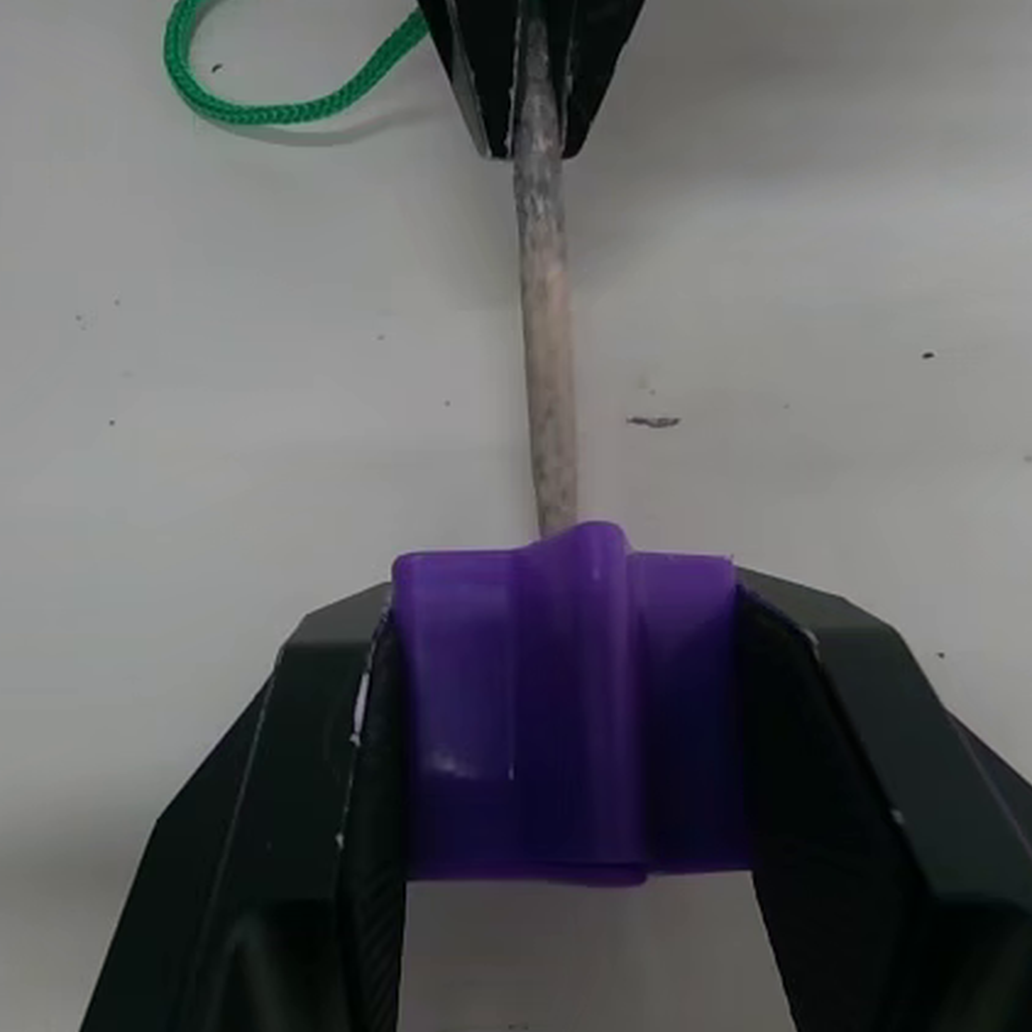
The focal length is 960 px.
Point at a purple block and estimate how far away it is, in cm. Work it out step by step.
Position in the image: (575, 759)
Edge pixels: (562, 537), (578, 882)
Size in pixels = √((578 - 562)² + (882 - 537)²) = 345 px
Real size ≈ 2.8 cm
Depth = focal length · real size / size in pixels = 960 · 2.8 / 345 = 7.8 cm
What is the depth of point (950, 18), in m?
0.13
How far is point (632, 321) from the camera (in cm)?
11.6
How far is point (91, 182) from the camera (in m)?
0.12
